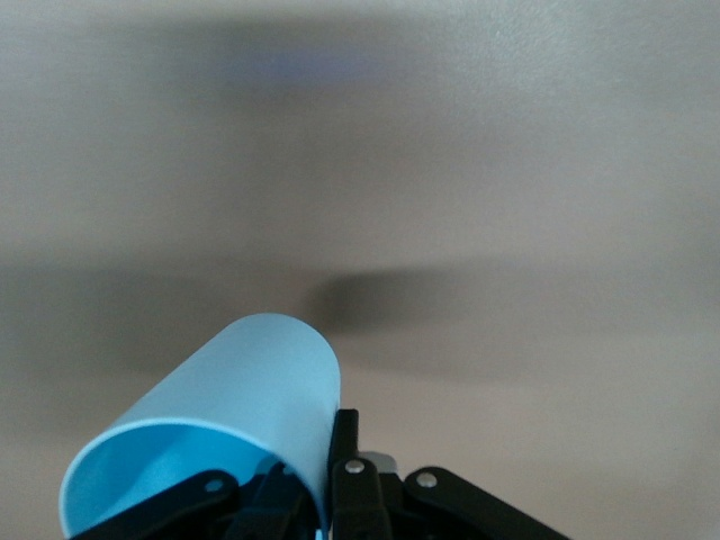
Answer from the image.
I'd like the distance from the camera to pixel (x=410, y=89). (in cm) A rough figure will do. About 17 centimetres.
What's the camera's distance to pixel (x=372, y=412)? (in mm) It's 258 millimetres away.
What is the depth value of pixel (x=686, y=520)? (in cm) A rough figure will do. Looks like 29 centimetres.
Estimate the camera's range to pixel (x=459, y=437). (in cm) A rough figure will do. 26 centimetres or so.
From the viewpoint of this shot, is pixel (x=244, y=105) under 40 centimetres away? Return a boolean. true
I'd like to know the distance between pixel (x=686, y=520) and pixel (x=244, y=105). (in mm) Just about 374 millimetres.
